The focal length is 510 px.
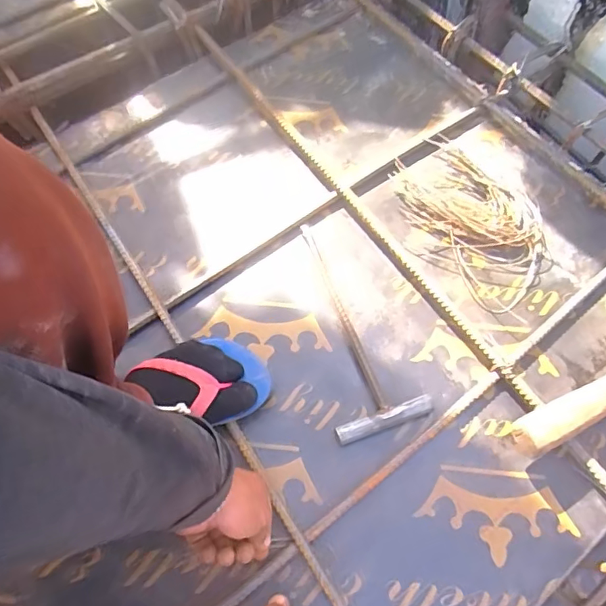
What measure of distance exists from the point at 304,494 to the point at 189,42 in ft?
2.35

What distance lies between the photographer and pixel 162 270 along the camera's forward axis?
2.184 ft

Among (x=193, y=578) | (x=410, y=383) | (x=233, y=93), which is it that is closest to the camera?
(x=193, y=578)

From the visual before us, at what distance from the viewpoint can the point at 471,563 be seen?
1.752 feet

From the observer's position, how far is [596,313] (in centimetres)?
64.7

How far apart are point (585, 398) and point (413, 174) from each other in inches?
14.61

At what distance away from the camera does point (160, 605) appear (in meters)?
0.52

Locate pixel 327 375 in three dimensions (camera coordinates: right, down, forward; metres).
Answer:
(0.029, 0.088, 0.618)

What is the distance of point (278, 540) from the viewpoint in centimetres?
53.2

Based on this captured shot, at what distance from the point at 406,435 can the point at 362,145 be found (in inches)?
16.76

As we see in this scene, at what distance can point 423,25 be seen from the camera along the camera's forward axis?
3.334 ft

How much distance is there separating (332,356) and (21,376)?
416mm

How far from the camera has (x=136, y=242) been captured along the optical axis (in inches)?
26.92

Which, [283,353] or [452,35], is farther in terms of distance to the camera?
[452,35]

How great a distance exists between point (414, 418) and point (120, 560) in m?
0.35

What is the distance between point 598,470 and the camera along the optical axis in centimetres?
54.8

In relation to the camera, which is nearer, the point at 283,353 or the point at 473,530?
the point at 473,530

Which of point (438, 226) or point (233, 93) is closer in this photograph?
point (438, 226)

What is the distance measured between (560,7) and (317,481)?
0.83 m

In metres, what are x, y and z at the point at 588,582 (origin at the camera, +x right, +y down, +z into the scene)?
(0.413, 0.404, 0.735)

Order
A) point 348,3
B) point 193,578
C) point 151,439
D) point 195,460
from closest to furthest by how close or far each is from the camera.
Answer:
point 151,439 < point 195,460 < point 193,578 < point 348,3

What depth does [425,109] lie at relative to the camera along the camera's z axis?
78.7 centimetres

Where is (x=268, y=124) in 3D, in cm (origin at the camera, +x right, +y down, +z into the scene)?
(-5.3, -27.1, 77.2)
